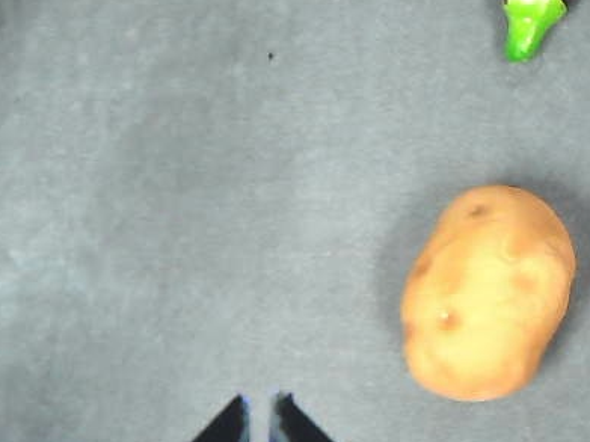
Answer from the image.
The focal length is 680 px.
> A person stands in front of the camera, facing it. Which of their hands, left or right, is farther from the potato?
right
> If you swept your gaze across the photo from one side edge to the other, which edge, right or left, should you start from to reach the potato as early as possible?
right
